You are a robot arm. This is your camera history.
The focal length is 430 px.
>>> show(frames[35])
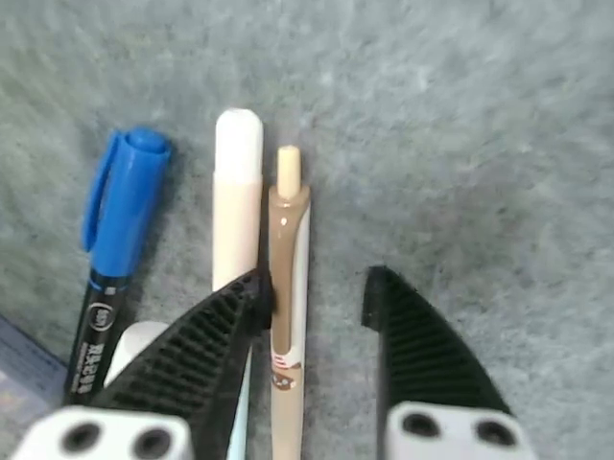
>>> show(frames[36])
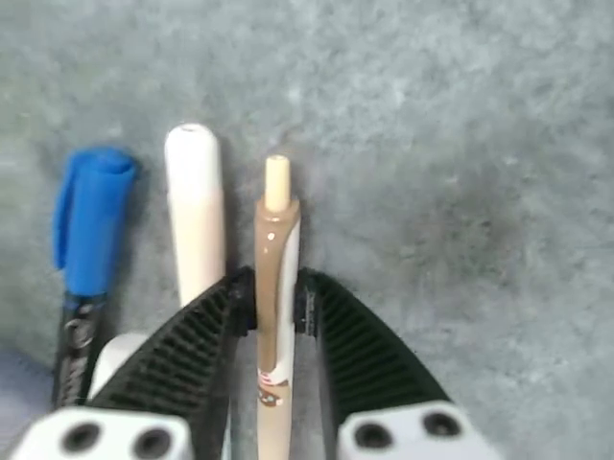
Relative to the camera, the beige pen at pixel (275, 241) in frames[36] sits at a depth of 100mm.
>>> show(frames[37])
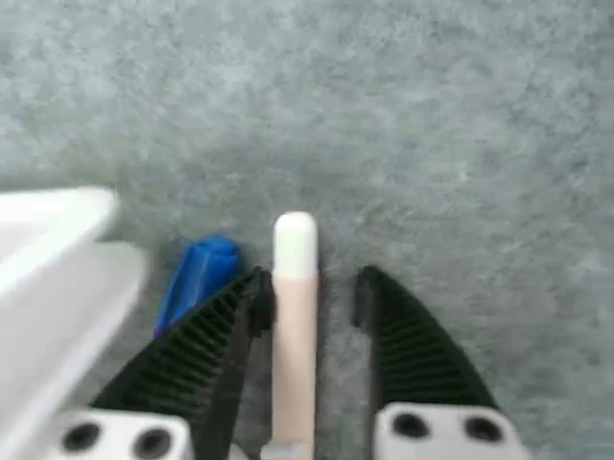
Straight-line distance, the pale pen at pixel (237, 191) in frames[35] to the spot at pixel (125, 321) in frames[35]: 62mm.
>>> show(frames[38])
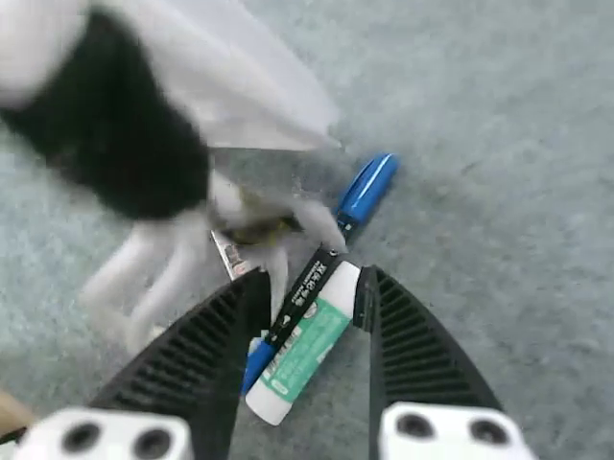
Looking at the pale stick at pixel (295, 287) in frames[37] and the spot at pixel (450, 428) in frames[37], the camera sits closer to the spot at pixel (450, 428) in frames[37].
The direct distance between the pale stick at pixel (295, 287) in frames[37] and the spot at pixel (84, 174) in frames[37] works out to 63mm.
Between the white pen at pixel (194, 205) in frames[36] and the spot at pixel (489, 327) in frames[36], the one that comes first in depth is the white pen at pixel (194, 205) in frames[36].
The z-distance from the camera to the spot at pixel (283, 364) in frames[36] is 121mm.
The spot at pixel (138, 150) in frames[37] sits 113mm from the camera.
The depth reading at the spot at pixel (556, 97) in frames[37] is 102mm.
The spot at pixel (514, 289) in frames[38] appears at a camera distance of 209mm.
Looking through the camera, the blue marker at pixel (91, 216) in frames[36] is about 100mm away.
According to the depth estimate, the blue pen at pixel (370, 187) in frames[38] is 217mm from the camera.
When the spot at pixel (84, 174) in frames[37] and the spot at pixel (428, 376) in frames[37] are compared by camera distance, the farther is the spot at pixel (84, 174) in frames[37].
